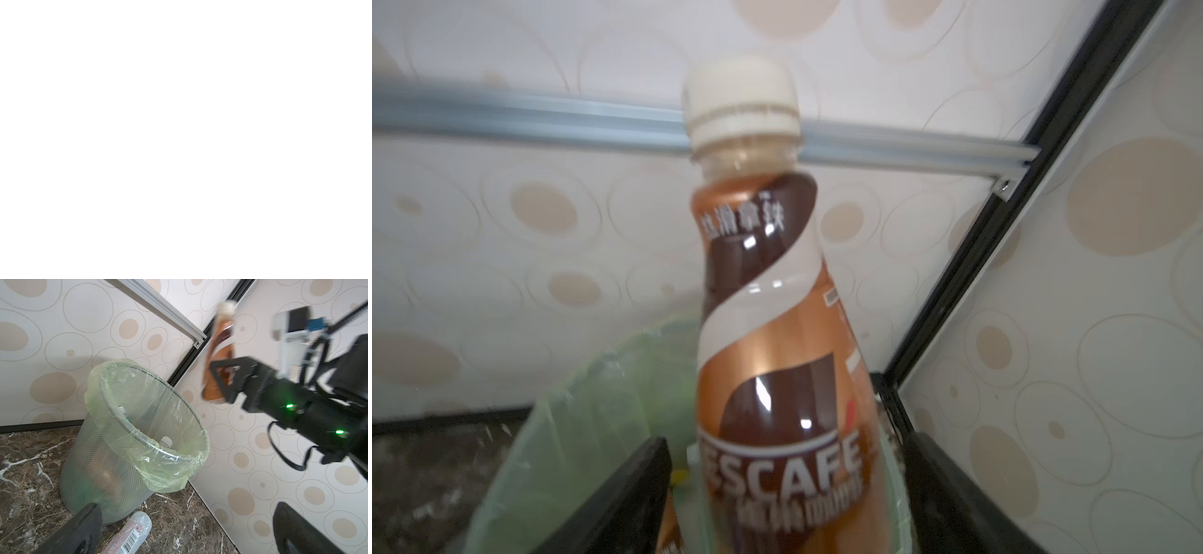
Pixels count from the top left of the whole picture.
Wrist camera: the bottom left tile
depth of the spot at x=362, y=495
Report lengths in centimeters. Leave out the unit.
52.0
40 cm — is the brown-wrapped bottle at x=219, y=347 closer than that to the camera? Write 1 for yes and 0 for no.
1
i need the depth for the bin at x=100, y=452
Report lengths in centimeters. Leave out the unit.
30.6
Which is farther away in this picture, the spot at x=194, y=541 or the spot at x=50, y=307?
spot at x=194, y=541
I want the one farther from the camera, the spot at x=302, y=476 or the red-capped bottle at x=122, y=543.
spot at x=302, y=476
